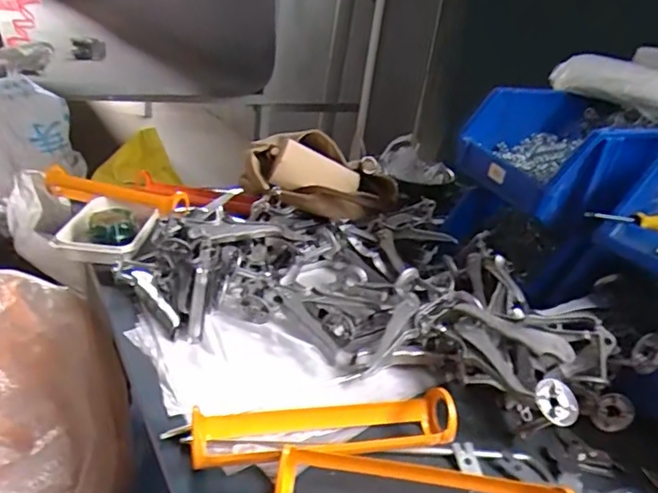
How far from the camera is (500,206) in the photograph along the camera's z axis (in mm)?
801

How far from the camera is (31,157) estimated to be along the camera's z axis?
1189mm

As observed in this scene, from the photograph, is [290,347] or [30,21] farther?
[30,21]

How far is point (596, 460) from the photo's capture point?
527 mm

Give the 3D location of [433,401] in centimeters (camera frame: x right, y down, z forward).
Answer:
(10.5, 15.6, 53.7)

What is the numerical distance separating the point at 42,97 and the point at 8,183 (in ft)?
0.67

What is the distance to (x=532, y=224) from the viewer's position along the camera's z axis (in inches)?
29.66

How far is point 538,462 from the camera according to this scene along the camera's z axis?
515 mm

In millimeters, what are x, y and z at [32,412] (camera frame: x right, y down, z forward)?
(-337, 189, 607)

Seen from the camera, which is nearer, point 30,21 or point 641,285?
point 641,285

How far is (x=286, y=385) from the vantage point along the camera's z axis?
0.57 metres

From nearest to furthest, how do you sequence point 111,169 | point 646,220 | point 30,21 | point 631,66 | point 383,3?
point 646,220
point 631,66
point 30,21
point 111,169
point 383,3

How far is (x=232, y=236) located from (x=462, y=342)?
1.133 ft

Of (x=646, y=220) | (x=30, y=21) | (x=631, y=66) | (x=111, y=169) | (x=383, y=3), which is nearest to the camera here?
(x=646, y=220)

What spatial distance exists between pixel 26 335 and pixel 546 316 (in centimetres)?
62.1

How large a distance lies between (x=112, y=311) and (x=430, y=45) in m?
1.65

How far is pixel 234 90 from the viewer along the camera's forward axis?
148.6 centimetres

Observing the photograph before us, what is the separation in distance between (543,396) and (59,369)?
0.55 meters

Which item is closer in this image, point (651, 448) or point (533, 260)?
point (651, 448)

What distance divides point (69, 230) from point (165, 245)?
0.511 feet

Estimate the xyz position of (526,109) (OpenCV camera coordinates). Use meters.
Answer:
(0.285, -0.199, 0.772)

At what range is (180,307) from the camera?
2.089 ft

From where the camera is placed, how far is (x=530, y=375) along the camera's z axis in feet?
1.79
